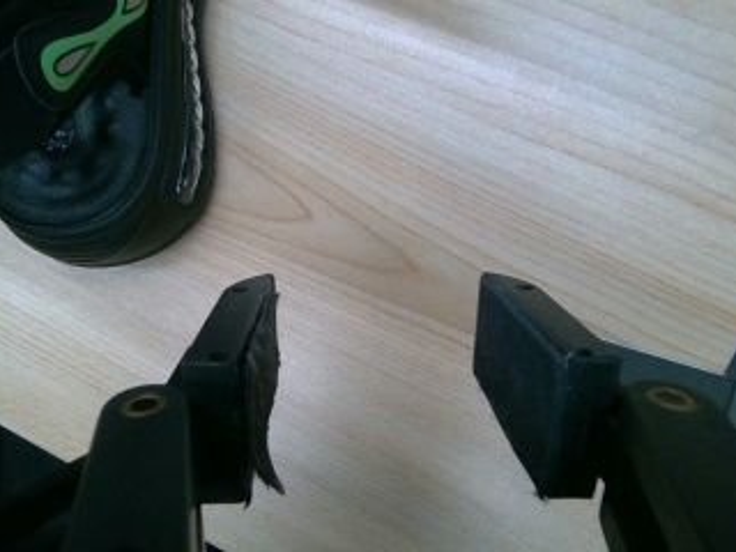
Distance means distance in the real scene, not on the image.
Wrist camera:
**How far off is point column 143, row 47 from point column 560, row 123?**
roughly 130mm

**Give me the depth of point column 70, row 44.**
roughly 109mm

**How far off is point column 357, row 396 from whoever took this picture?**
roughly 169mm

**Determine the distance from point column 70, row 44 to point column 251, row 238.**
roughly 78mm

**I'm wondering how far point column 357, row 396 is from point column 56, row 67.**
roughly 126mm

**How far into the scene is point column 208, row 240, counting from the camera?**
roughly 171mm

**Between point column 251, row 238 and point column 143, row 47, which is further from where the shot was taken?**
point column 251, row 238

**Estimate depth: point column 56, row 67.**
roughly 107mm

